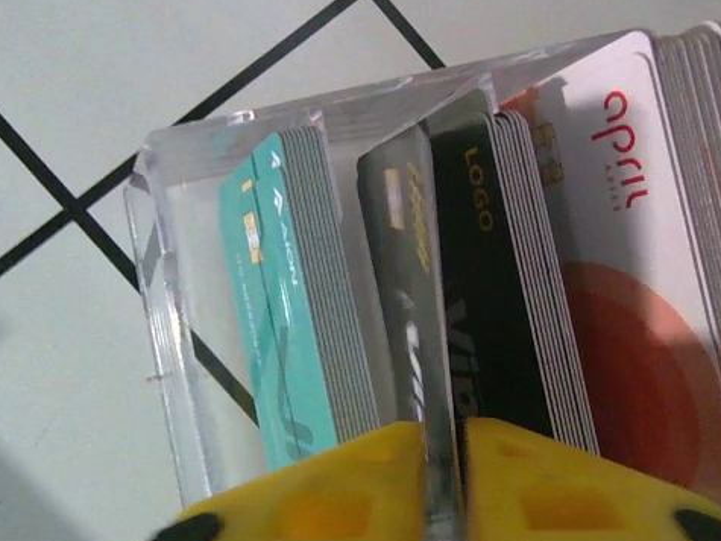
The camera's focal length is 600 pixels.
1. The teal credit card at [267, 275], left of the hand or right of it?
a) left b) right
a) left
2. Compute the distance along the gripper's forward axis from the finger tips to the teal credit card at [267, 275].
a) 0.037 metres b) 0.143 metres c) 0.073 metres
a) 0.037 metres
